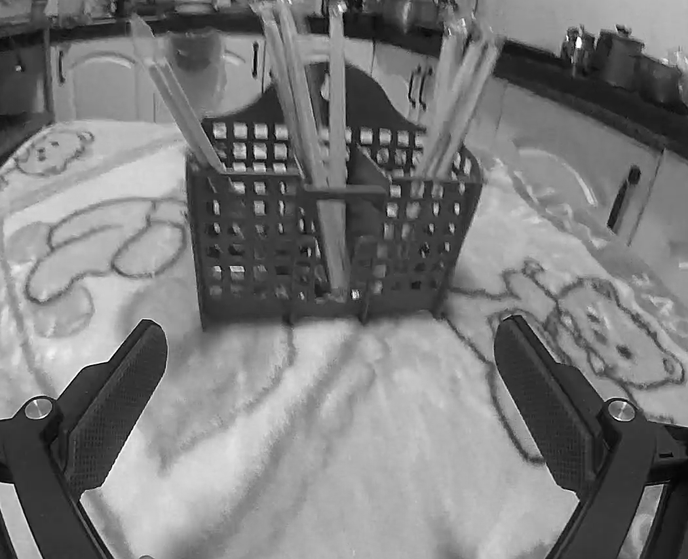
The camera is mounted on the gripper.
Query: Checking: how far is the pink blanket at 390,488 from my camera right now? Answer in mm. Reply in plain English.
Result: It's 183 millimetres away.
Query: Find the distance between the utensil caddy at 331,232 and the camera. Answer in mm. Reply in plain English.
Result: 258 millimetres, roughly.
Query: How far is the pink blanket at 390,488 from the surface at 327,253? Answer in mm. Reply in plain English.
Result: Approximately 151 millimetres.
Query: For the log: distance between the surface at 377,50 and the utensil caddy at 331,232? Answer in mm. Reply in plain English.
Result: It's about 1340 millimetres.
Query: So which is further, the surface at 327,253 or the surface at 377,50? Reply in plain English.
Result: That would be the surface at 377,50.
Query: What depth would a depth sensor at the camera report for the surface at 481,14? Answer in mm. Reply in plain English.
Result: 1458 millimetres.
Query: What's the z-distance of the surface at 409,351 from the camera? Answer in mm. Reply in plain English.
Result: I'd estimate 264 millimetres.
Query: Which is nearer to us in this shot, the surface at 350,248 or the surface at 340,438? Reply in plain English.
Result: It looks like the surface at 340,438 is nearer.
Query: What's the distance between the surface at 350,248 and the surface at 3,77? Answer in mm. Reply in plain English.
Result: My estimate is 1634 millimetres.
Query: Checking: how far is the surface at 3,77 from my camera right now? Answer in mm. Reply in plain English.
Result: Looks like 974 millimetres.
